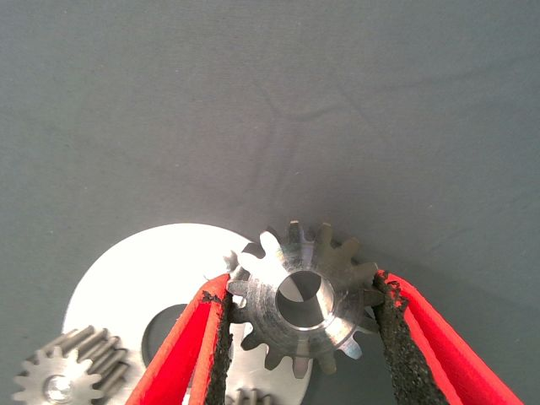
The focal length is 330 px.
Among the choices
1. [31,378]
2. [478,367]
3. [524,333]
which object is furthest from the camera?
[524,333]

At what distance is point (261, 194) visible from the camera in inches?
7.38

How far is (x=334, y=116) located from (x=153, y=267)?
0.134 m

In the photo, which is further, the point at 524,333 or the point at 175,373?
the point at 524,333

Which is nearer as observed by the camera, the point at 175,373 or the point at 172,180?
the point at 175,373

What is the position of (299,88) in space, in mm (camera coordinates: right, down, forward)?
(14, -64, 190)

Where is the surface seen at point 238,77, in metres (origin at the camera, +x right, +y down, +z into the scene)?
(-0.022, -0.071, 0.190)

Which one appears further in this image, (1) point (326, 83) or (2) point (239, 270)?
(1) point (326, 83)

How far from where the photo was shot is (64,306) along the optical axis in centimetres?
18.3

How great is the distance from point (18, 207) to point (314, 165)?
0.171 meters

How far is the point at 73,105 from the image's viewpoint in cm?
18.4

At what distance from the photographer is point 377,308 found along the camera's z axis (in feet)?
0.294

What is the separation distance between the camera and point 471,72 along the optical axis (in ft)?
0.620

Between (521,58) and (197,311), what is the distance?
0.742 feet

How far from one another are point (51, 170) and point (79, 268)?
5.8 centimetres

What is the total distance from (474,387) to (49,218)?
0.209m

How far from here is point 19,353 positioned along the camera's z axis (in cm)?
18.4

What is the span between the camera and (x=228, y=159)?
188 millimetres

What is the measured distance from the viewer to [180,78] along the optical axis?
0.188 m

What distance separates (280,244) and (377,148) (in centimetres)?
12.7

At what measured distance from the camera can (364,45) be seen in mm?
190

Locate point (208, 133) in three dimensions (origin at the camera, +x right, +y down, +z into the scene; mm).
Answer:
(-38, -37, 188)

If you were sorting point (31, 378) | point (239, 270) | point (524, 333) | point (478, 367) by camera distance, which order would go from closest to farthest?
point (478, 367) → point (239, 270) → point (31, 378) → point (524, 333)
